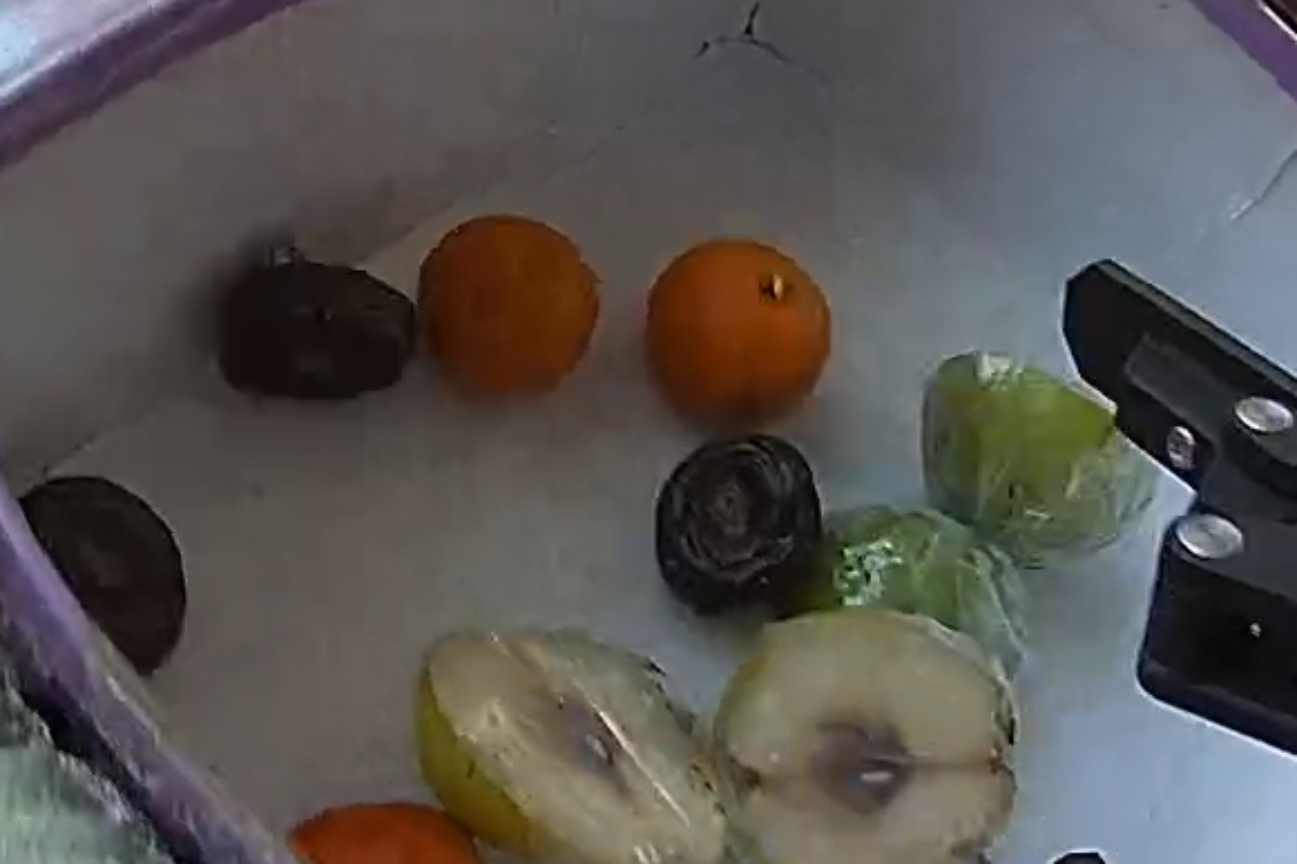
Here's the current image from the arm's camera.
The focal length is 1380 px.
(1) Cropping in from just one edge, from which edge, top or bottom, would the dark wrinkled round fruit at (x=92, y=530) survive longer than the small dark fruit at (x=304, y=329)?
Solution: top
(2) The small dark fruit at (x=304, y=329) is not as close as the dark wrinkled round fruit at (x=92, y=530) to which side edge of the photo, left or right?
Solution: left
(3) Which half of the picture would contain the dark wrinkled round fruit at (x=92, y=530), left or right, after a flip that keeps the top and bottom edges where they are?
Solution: right
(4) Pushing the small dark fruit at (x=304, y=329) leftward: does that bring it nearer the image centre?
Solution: no
